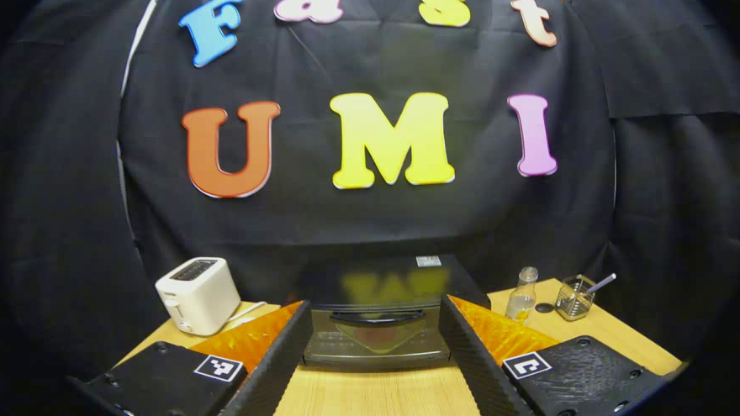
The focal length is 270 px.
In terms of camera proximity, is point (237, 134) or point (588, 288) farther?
point (237, 134)

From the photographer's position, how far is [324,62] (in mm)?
658

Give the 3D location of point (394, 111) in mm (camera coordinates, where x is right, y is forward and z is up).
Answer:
(68, 701, 305)

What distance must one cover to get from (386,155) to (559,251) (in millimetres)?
688

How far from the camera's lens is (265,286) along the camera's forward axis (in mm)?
691

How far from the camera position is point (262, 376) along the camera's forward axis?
74 millimetres

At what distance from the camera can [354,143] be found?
2.248 ft

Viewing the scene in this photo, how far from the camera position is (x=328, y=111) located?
0.679m

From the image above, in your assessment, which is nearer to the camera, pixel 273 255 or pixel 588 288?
pixel 588 288

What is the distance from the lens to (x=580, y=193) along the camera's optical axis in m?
0.692

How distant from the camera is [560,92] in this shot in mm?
641

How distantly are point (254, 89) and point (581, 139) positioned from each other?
3.432 ft

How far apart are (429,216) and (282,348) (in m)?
0.633

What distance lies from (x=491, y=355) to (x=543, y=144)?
834 mm

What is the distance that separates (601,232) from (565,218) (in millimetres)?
208

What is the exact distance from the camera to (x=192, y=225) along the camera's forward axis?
0.651 meters

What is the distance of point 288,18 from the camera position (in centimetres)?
61.1

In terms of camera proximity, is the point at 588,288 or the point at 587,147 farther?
the point at 587,147

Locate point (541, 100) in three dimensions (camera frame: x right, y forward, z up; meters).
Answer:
(0.550, 0.665, 0.381)

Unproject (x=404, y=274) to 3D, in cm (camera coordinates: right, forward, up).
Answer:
(6.0, 45.4, -13.2)

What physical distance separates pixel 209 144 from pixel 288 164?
0.247 metres
